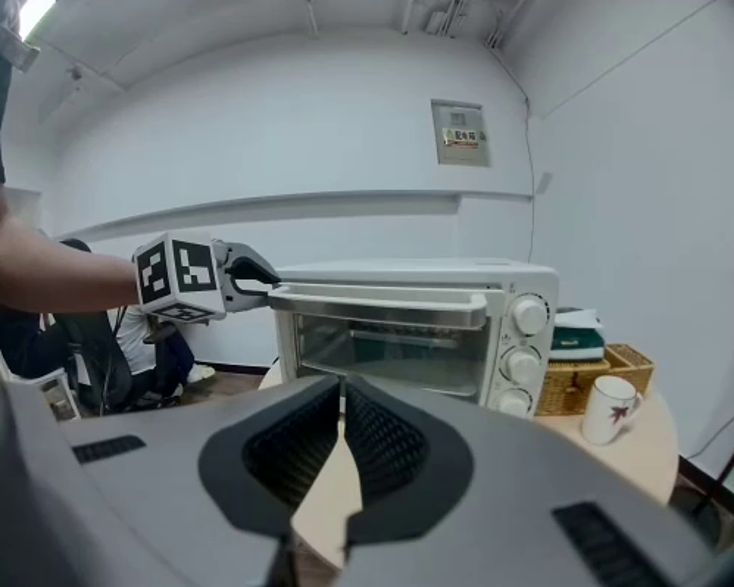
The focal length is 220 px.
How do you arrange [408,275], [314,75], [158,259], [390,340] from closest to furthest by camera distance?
[158,259] → [408,275] → [390,340] → [314,75]

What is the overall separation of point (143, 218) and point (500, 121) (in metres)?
3.370

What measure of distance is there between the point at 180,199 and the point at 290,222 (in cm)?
101.0

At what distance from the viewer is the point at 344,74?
4.140 ft

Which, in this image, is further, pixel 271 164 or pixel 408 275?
pixel 271 164

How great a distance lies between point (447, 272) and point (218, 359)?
2.227m

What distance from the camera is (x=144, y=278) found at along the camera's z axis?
0.522 feet

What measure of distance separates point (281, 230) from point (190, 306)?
5.215ft

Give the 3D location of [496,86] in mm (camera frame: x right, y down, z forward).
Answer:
(1206, -1752, 1335)

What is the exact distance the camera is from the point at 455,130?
56.12 inches

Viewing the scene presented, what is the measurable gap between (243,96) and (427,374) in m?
2.219

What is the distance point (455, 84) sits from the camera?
1.332 m

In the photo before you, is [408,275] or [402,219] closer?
[408,275]

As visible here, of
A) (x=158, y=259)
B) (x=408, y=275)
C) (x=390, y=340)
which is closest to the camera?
(x=158, y=259)

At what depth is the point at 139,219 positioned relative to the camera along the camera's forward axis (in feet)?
4.667

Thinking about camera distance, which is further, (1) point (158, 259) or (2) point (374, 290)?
(2) point (374, 290)

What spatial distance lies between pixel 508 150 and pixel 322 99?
1.548 meters

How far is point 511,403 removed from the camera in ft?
0.856

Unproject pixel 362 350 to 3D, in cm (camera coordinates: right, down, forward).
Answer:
(-0.9, 13.5, 52.2)

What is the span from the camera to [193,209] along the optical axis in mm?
1485

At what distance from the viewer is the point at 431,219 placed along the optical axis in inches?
65.46

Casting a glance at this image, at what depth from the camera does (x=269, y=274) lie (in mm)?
324

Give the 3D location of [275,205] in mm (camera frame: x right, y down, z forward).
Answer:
(-706, -684, 1548)
